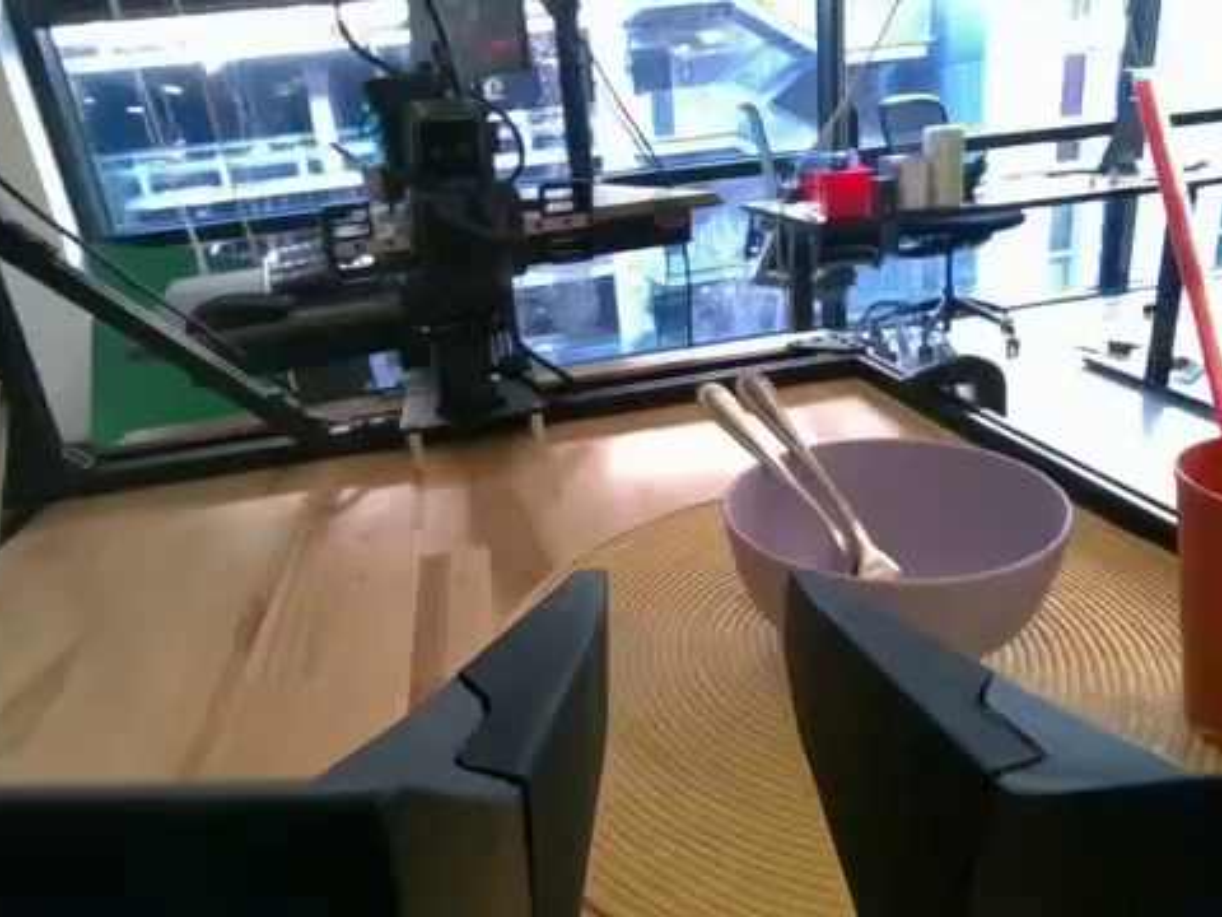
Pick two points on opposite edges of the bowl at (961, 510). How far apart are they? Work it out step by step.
Real size ≈ 13.8 cm
Edges: (724, 513), (1059, 565)
Size in pixels = √((1059 - 724)² + (565 - 513)²) = 339 px
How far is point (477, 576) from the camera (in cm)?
48.5
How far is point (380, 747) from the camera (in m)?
0.062
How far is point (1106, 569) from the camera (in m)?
0.426
